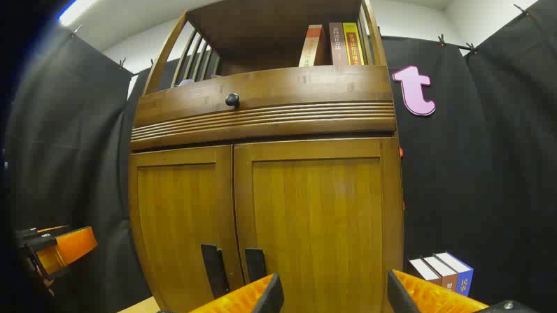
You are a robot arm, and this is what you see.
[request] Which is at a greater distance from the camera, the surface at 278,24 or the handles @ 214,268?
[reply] The surface at 278,24
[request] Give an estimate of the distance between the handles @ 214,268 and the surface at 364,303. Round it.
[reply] 11 inches
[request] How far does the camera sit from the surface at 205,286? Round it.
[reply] 15 inches
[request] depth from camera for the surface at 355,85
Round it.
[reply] 15 inches
